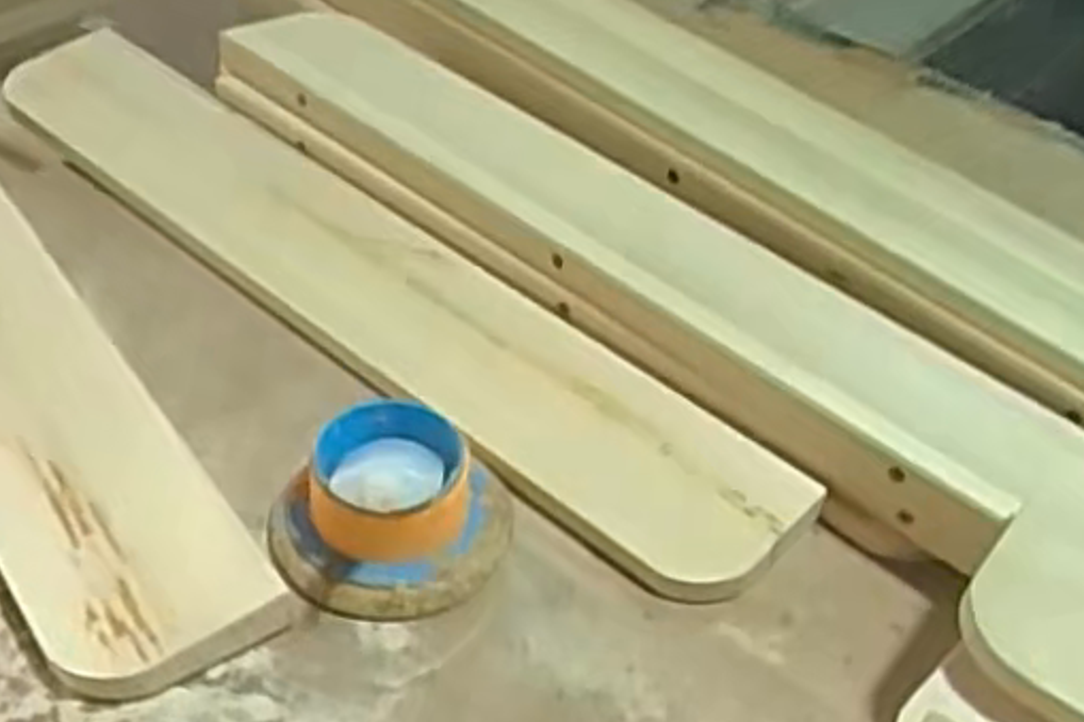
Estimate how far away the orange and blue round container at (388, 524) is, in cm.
58.3
